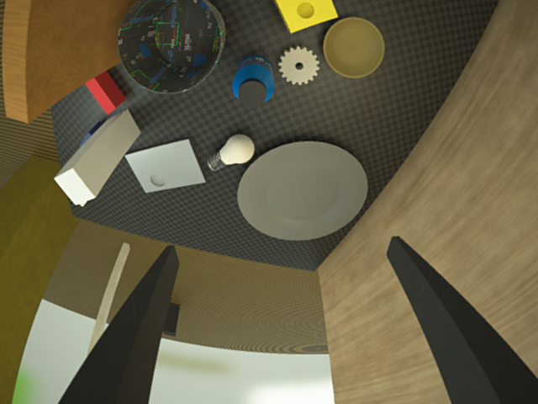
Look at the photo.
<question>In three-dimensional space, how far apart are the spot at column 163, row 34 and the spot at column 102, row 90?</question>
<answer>11.6 cm</answer>
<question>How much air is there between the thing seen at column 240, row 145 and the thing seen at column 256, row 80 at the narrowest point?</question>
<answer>7.0 cm</answer>
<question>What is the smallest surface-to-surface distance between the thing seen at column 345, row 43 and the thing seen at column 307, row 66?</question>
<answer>0.9 cm</answer>
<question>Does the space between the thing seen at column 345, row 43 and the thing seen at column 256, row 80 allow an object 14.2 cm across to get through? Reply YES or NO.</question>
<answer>NO</answer>
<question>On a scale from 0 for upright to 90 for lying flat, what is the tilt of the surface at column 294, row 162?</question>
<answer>73 deg</answer>
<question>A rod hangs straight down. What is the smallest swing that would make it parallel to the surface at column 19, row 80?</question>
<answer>90 deg</answer>
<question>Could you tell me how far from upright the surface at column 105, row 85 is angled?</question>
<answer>1 deg</answer>
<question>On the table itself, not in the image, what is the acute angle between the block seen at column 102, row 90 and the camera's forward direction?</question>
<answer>23 deg</answer>
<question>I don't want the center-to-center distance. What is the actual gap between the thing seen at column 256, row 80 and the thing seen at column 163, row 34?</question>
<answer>2.6 cm</answer>
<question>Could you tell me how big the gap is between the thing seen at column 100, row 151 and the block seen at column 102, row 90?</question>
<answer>1.3 cm</answer>
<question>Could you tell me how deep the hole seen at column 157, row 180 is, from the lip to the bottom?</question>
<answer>0.5 cm</answer>
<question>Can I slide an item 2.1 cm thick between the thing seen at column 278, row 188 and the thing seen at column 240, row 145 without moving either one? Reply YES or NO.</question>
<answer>NO</answer>
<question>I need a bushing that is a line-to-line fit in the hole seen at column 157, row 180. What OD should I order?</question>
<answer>2.9 cm</answer>
